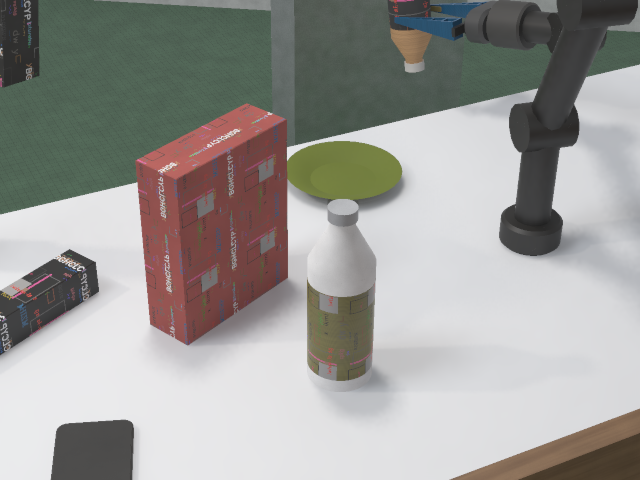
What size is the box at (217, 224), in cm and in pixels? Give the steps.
Actual span ≈ 22.0 cm
Endpoints: (209, 122), (226, 318)
Apparent span = √((226 − 209)² + (318 − 122)²) = 197 px
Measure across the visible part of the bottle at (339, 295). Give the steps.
Actual span ≈ 6.6 cm
Endpoints: (307, 295), (374, 295)
Apparent span = 374 − 307 = 67 px
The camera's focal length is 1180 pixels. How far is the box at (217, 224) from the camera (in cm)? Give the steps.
Distance from the camera = focal length × actual span / apparent span = 1180 × 22.0 / 197 = 131.8 cm
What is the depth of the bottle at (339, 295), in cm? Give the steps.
Distance from the camera = focal length × actual span / apparent span = 1180 × 6.6 / 67 = 116.2 cm
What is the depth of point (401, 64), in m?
2.890
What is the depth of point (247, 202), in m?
1.269
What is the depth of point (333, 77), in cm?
281.7
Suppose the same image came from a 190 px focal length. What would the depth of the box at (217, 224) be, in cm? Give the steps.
Distance from the camera = focal length × actual span / apparent span = 190 × 22.0 / 197 = 21.2 cm
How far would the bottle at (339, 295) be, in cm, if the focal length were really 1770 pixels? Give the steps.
Distance from the camera = focal length × actual span / apparent span = 1770 × 6.6 / 67 = 174.4 cm
